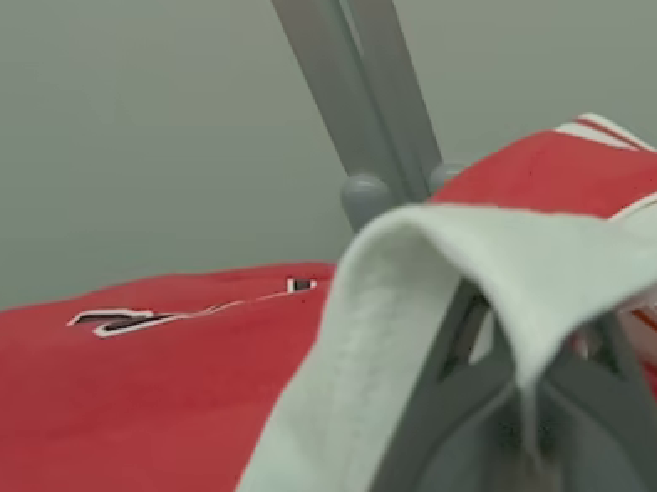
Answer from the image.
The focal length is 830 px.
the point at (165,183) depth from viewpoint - 0.664 m.
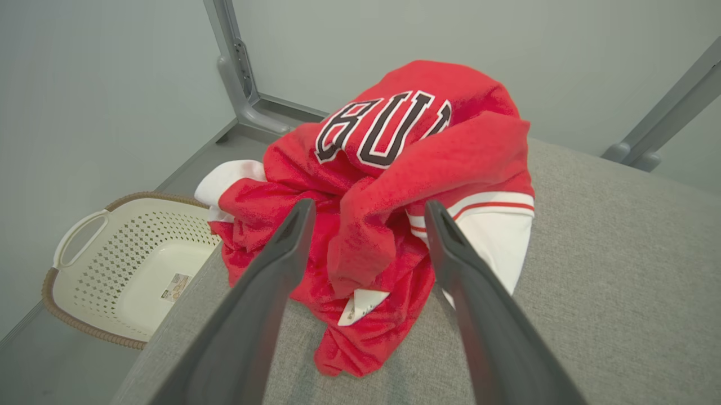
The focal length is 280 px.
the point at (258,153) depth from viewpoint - 0.804 m.
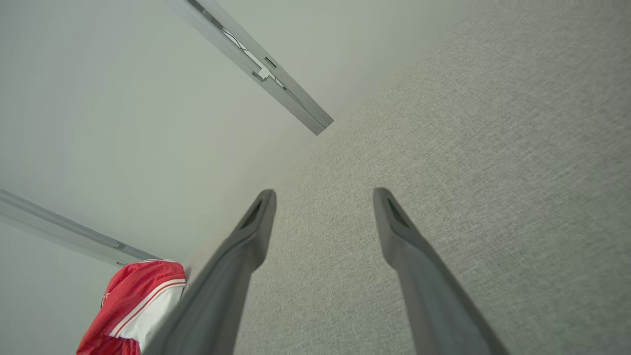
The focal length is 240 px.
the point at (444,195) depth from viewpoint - 0.186 m.
